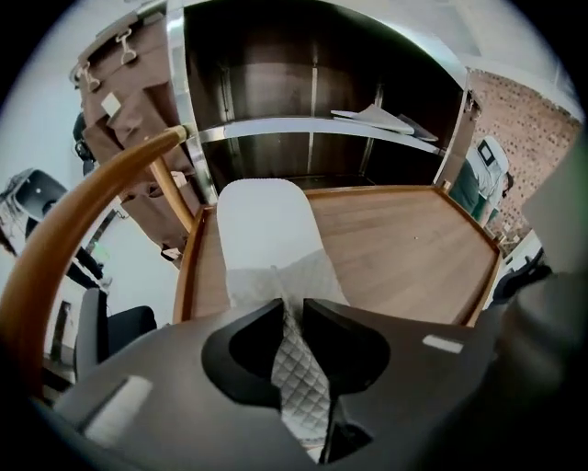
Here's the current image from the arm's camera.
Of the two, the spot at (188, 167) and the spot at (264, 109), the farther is the spot at (264, 109).
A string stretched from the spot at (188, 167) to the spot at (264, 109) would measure 18.9 in.
